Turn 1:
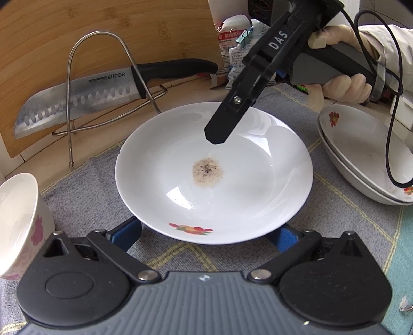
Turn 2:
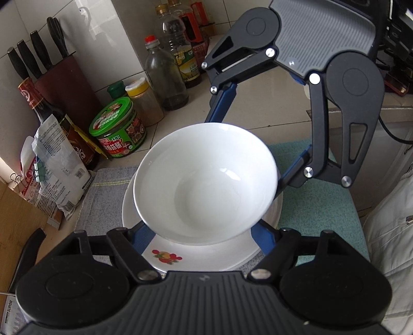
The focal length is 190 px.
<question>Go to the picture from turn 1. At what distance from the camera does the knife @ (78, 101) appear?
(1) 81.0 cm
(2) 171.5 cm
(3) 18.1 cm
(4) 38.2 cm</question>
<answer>3</answer>
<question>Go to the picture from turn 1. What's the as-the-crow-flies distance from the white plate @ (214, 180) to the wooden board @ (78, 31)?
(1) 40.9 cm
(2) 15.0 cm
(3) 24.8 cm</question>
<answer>3</answer>
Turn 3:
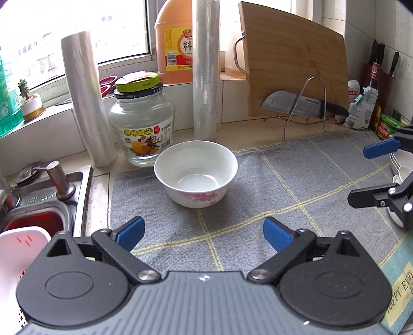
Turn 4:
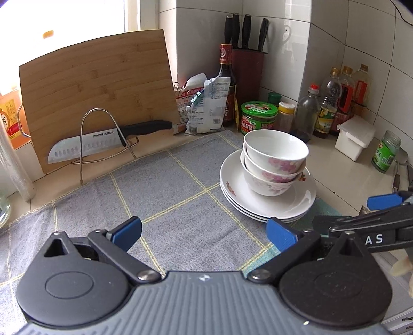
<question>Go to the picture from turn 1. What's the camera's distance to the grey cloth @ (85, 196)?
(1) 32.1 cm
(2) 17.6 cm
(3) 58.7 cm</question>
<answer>2</answer>
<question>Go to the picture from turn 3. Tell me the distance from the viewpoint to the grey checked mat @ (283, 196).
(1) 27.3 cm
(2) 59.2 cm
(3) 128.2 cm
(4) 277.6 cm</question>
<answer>1</answer>
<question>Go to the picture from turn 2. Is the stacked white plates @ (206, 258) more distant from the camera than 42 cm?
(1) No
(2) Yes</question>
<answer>1</answer>
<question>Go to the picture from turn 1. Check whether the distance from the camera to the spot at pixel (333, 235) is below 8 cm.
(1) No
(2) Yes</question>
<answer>1</answer>
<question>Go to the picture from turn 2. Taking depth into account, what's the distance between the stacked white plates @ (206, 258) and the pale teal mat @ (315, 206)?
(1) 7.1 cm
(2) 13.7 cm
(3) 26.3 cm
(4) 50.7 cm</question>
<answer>2</answer>
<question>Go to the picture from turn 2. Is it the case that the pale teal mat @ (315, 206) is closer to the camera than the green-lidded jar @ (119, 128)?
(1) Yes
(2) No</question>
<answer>1</answer>
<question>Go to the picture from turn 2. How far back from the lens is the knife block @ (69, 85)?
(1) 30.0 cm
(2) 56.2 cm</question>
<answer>1</answer>
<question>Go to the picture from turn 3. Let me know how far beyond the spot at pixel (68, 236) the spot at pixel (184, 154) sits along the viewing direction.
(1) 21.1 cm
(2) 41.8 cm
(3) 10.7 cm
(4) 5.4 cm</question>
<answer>1</answer>
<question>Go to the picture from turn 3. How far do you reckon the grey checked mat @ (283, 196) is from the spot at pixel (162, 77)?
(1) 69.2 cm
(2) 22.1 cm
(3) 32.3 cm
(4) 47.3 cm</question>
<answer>3</answer>
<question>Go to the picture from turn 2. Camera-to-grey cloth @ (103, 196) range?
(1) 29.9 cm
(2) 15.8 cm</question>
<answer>1</answer>
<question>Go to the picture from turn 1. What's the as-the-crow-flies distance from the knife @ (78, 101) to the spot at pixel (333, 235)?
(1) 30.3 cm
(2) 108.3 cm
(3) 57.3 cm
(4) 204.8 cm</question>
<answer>1</answer>
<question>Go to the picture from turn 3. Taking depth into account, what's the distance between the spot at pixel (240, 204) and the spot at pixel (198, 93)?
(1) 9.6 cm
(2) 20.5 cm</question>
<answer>2</answer>
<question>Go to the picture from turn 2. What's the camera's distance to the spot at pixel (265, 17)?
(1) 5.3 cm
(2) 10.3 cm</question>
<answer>2</answer>
